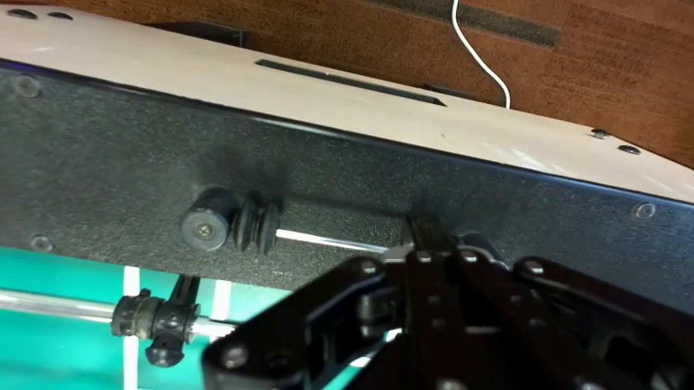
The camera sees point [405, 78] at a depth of 104.4 centimetres.
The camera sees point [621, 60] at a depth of 106.2 centimetres.
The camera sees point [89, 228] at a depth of 24.0 centimetres.
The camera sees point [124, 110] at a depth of 21.3 centimetres.
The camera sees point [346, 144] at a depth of 22.9 centimetres.
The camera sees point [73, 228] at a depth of 23.9 centimetres.
